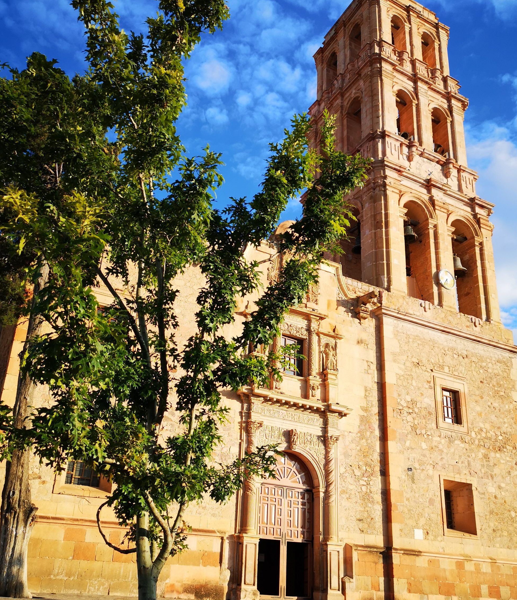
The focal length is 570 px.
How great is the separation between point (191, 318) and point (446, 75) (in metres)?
18.1

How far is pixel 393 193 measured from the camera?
2036cm

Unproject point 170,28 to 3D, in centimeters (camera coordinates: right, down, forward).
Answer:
(-113, -350, 729)

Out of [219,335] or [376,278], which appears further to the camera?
[376,278]

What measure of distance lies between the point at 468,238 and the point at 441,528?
11056 mm

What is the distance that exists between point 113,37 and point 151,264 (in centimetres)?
288

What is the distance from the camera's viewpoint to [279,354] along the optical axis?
7119 millimetres

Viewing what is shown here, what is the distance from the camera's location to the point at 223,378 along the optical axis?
6534 mm

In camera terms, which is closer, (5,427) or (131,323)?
(5,427)

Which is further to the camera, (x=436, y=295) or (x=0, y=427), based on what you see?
(x=436, y=295)

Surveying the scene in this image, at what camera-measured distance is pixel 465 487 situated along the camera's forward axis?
17.4m

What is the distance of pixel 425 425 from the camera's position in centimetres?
1724

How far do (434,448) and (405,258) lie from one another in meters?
7.14

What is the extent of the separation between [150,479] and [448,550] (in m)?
13.3

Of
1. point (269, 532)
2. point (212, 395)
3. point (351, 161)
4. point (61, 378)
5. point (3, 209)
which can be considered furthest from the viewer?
point (269, 532)

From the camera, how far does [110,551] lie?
39.3 feet

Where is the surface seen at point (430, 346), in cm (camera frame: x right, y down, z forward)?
(555, 150, 1865)

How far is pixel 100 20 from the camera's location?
7260mm

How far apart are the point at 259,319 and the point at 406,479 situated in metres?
11.2

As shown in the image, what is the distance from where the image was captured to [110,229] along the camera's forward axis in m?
6.53

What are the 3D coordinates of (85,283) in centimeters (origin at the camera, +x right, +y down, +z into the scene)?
(-216, -20, 707)

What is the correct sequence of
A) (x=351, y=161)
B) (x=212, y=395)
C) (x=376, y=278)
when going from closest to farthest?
(x=212, y=395), (x=351, y=161), (x=376, y=278)

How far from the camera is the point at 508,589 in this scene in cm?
1689
